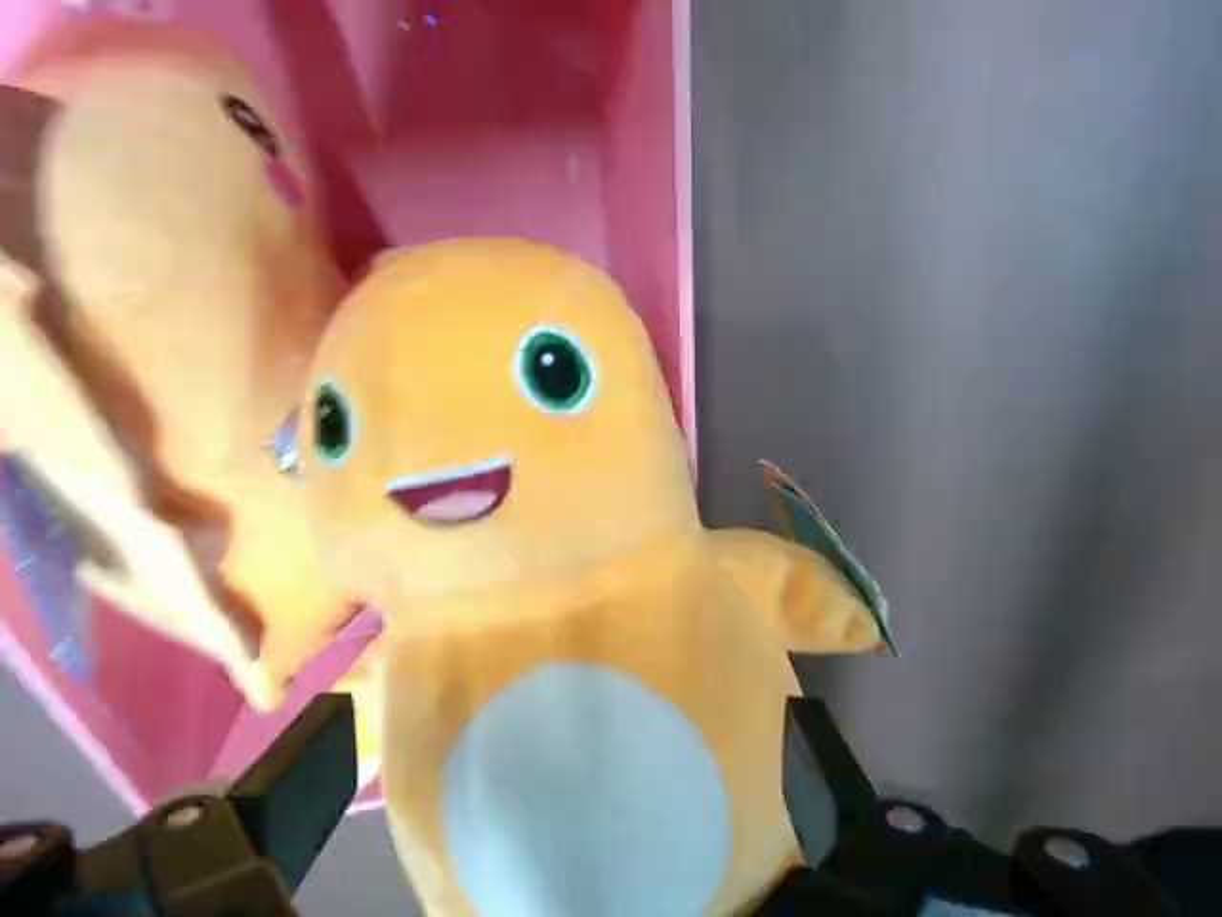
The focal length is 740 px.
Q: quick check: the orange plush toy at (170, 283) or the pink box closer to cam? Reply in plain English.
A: The orange plush toy, it seems.
